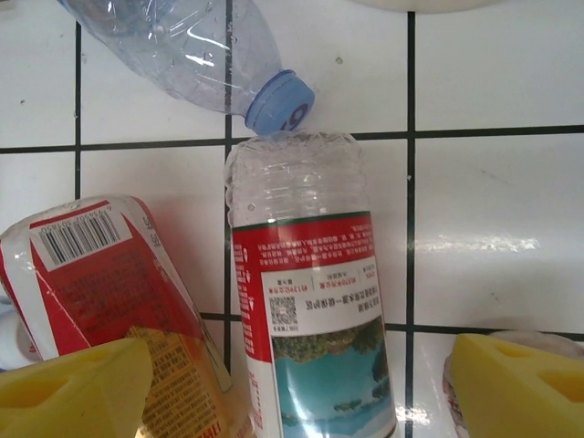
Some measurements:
**If the red-and-gold bottle at pixel (92, 275) were dragged vertically to the bottom of the photo, would the bottom-right quarter contain it?**
No

**Which direction word would guide someone correctly about where the red label at pixel (310, 244) is relative to the red-and-gold bottle at pixel (92, 275), left or right?**
Right

